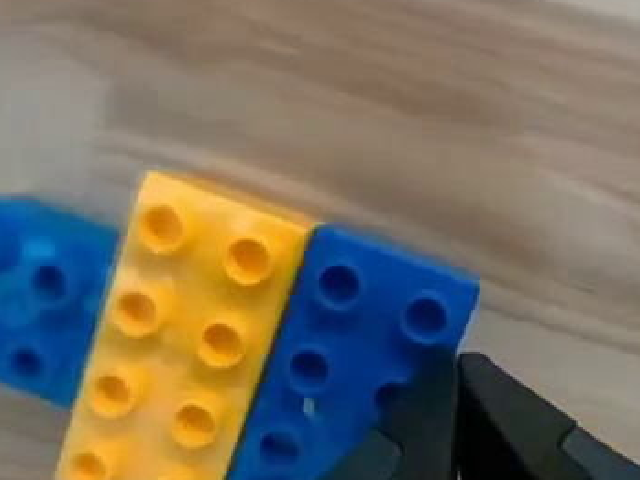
How far into the scene is the spot at [624, 460], counting from the camera? [inches]

2.4 inches.

Is the spot at [606, 380] more distant from the camera than 2 inches? (yes/no)

Yes.

Can you measure the spot at [76, 110] to the spot at [505, 185]? [inches]

3.6 inches.

How far is the spot at [505, 185] from me, looking through this camera? [inches]

4.8 inches.

